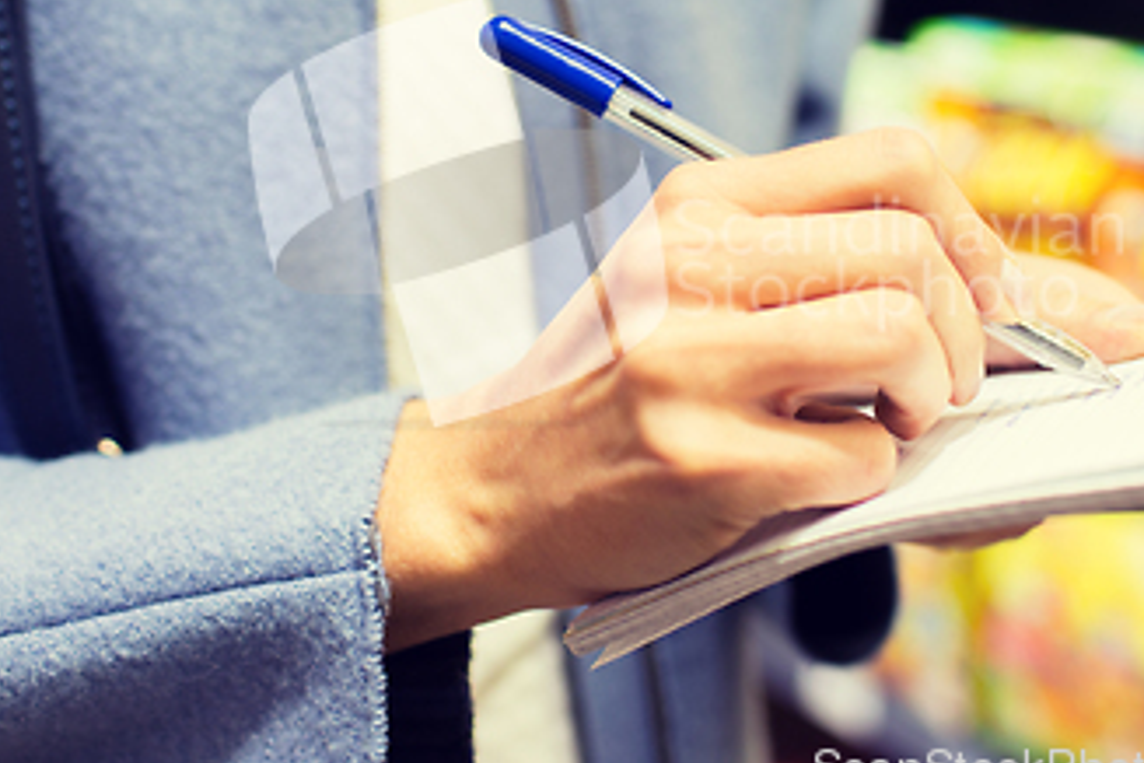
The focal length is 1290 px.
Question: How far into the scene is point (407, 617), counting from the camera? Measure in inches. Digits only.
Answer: 9.1

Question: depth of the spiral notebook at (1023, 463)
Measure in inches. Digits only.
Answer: 8.2

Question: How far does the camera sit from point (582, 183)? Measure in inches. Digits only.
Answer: 12.3

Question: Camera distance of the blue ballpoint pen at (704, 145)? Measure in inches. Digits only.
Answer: 9.2

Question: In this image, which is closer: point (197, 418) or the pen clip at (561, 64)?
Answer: pen clip at (561, 64)

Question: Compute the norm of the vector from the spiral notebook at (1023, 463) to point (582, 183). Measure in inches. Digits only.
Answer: 5.5

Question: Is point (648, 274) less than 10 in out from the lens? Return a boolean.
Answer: true

